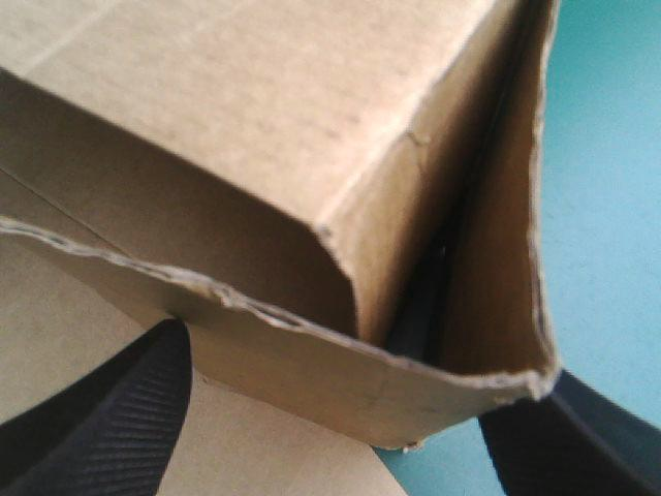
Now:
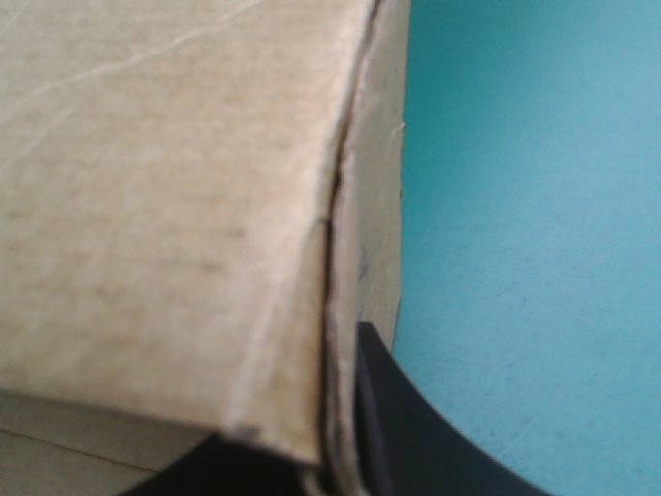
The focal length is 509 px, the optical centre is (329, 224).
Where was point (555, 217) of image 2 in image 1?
[638, 213]
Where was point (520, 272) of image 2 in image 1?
[591, 251]
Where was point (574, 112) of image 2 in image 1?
out of view
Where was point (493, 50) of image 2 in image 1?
[626, 42]
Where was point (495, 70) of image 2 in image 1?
[622, 62]
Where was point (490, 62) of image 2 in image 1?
[620, 53]
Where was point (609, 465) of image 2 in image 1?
hidden
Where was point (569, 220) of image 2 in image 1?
[650, 220]
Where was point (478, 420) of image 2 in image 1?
hidden
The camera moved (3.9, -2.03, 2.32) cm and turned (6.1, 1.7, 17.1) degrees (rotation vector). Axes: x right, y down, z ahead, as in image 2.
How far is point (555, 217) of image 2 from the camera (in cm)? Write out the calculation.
Match in image 1: (638, 213)
Lens distortion: small
Corrected for the turn = (638, 213) rotated by (-6.1, -1.7, -17.1) degrees = (608, 180)
Shift in x = 608 - 555 = 53 px
Pixels from centre = 608 - 329 = 279 px
Depth = (focal length * move right - pixels from centre * move ahead) / shift = (509 * 3.9 - 279 * 2.32) / 53 = (1985.1 - 647.28) / 53 = 1337.82 / 53 = 25.2 cm
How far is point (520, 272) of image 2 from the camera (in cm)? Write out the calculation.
Match in image 1: (591, 251)
Lens distortion: small
Corrected for the turn = (591, 251) rotated by (-6.1, -1.7, -17.1) degrees = (578, 229)
Shift in x = 578 - 520 = 58 px
Pixels from centre = 578 - 329 = 249 px
Depth = (focal length * move right - pixels from centre * move ahead) / shift = (509 * 3.9 - 249 * 2.32) / 58 = (1985.1 - 577.68) / 58 = 1407.42 / 58 = 24.3 cm
